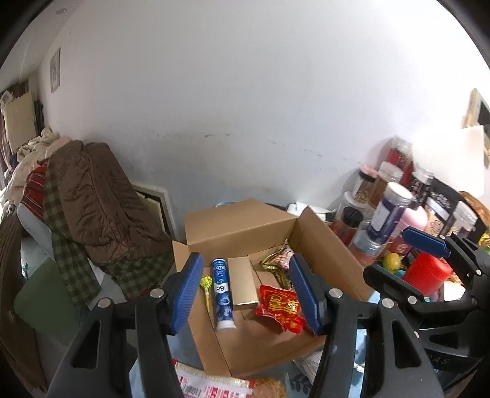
lens-to-cardboard box at [242, 285] distance: 31.5 centimeters.
the cardboard box at [242, 285]_width: 4.5 centimeters.
